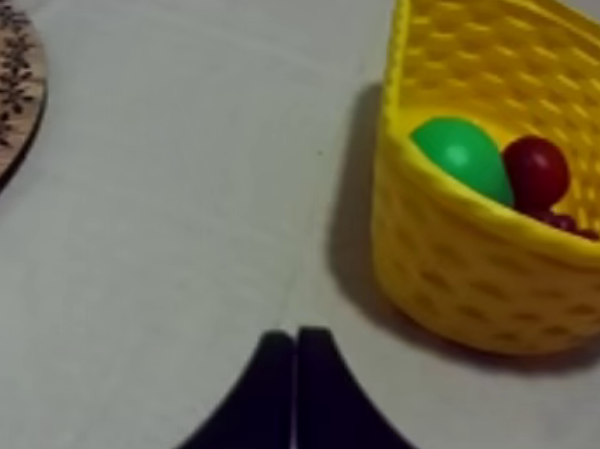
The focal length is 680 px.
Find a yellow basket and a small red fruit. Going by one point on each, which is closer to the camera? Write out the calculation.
Yellow basket: at (503, 61), depth ~ 42.6 cm
Small red fruit: at (536, 167), depth ~ 36.9 cm
Compare the depths: 36.9 < 42.6
Closer to the camera: small red fruit
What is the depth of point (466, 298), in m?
0.294
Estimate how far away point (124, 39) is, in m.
0.428
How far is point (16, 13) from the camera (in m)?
0.402
